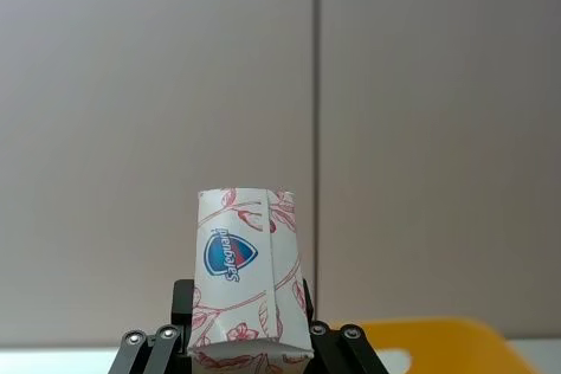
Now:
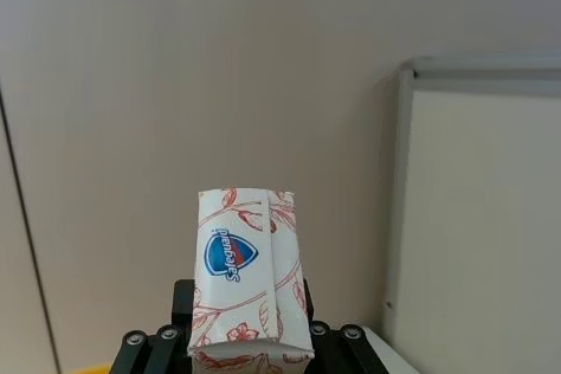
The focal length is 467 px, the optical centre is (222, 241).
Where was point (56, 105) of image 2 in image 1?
[387, 51]
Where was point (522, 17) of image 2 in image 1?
out of view
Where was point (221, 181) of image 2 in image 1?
[552, 139]
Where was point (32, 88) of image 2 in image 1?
[367, 33]
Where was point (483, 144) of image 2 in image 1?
out of view
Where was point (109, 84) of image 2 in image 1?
[447, 27]
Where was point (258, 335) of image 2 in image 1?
moved
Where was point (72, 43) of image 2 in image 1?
out of view
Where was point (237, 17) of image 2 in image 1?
out of view
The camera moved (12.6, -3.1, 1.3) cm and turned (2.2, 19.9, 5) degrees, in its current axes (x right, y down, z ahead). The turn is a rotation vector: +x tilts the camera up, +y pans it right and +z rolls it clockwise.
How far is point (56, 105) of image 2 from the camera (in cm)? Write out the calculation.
Match in image 1: (387, 51)
Lens distortion: small
With the camera's turn undone = (387, 51) rotated by (-2.2, -19.9, -5) degrees = (202, 75)
Shift in x = 202 - 56 = 146 px
Pixels from centre = 202 - 222 = -20 px
Depth = (focal length × move right - pixels from centre × move ahead) / shift = (467 × 12.6 - (-20) × 1.3) / 146 = (5884.2 - (-26)) / 146 = 5910.2 / 146 = 40.5 cm
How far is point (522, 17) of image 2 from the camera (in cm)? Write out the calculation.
Match in image 1: out of view, so can't triangulate
Depth ≈ 46.9 cm
